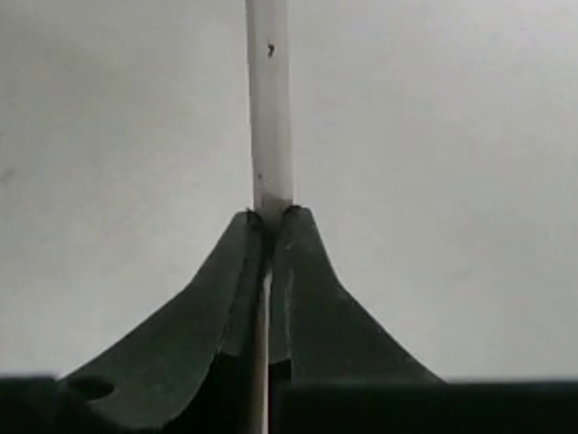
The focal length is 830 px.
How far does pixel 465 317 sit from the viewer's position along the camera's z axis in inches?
10.12

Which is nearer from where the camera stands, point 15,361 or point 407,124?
point 407,124

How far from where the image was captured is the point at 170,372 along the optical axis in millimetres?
80

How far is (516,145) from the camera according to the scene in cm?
23.5

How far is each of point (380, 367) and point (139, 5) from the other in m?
0.154

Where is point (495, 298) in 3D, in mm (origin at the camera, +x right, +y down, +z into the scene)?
(63, 24, 255)

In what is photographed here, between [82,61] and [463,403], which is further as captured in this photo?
[82,61]

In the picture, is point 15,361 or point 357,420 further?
point 15,361

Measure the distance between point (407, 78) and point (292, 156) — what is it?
0.126 feet

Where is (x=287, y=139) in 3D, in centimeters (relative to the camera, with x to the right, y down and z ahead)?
(0.0, -2.2, 22.8)

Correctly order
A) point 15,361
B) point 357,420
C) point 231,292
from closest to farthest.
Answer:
point 357,420, point 231,292, point 15,361

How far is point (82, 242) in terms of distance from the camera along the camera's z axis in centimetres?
23.6

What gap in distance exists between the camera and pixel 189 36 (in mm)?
215

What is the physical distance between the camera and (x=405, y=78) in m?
0.224

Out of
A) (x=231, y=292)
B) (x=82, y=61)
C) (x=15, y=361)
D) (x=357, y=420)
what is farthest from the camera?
(x=15, y=361)

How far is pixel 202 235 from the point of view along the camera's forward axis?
0.238 metres

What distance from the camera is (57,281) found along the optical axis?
9.48 inches

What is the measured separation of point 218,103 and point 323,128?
0.030m

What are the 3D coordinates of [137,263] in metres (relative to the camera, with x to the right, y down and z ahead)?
(-0.043, 0.013, 0.240)

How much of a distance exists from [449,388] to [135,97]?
0.196m

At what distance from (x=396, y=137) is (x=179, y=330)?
0.487 feet

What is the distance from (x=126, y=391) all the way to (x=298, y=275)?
0.038 meters

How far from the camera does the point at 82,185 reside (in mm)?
229
